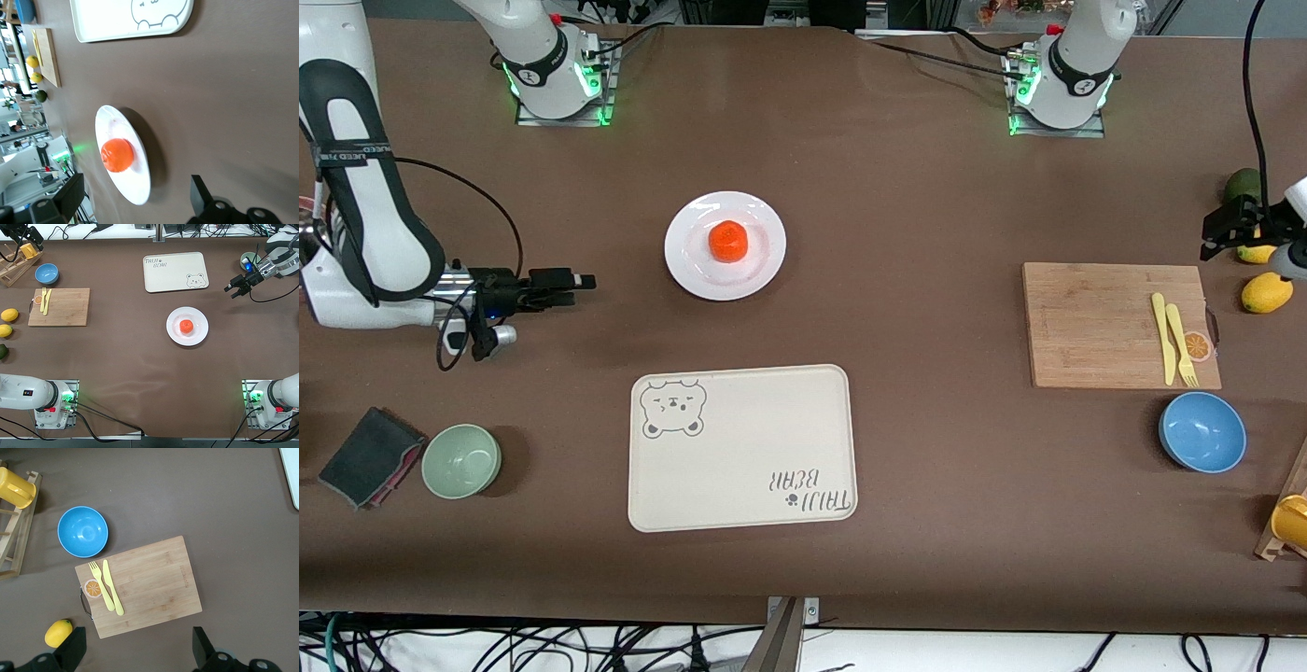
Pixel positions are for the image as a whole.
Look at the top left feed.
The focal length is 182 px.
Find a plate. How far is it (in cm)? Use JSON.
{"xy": [135, 184], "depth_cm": 40.3}
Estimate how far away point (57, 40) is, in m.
0.659
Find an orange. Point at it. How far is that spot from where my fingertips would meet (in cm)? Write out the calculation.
Where the fingertips would meet: pixel (138, 178), depth ≈ 16.4 cm
Orange: pixel (117, 155), depth ≈ 37.6 cm
Forward = object depth - fingertip depth = 37.6 - 16.4 = 21.2 cm
Right of the fingertips ≈ -5.9 cm
Down from the fingertips ≈ 2.9 cm
Total distance = √(forward² + right² + down²) = √(21.2² + (-5.9)² + 2.9²) = 22.2 cm
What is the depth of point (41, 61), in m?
0.912
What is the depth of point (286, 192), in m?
0.179
